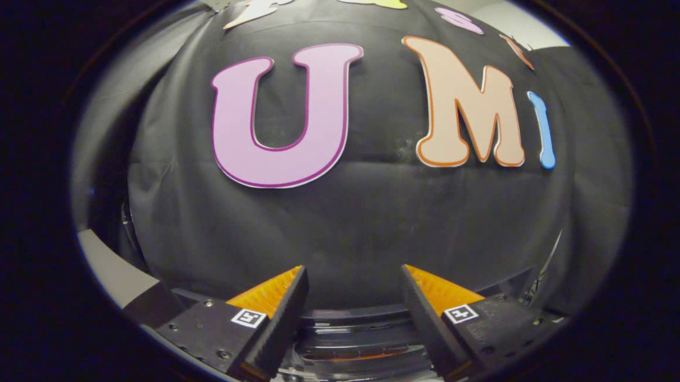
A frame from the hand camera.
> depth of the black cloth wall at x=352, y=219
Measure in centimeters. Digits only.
30.4
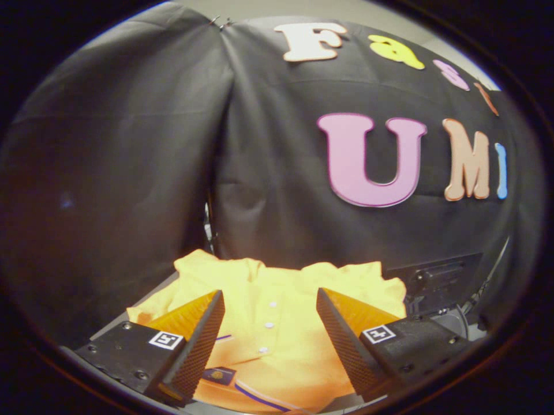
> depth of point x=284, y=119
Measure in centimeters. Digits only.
49.6
